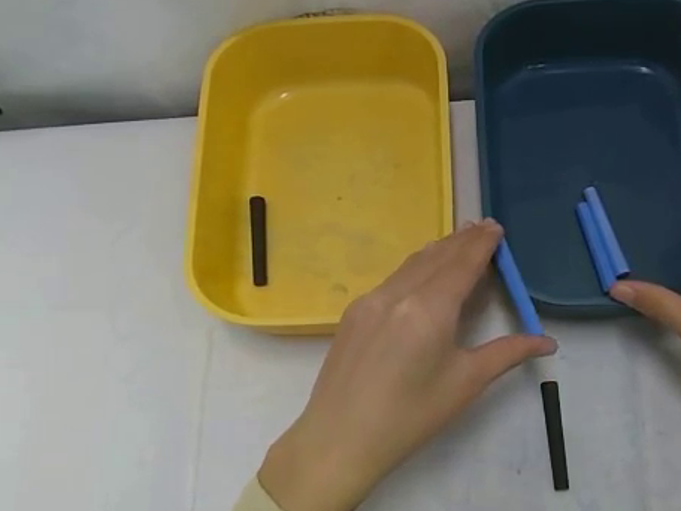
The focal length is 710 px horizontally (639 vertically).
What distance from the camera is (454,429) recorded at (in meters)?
0.43

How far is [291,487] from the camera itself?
1.058ft

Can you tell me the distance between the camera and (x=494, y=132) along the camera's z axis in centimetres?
49.8

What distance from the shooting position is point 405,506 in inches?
16.39

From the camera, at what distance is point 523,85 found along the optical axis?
0.50m

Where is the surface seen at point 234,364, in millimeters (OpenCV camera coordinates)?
(-71, 83, 489)

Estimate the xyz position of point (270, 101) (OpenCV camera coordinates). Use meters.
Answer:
(-0.049, -0.123, 0.539)

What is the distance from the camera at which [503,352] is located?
0.36 m

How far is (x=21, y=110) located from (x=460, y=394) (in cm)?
50.5

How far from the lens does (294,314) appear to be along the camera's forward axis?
483mm

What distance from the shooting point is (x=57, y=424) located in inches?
18.78

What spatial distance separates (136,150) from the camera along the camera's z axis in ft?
2.06

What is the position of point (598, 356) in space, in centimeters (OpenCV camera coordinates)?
(16.5, 7.1, 43.1)
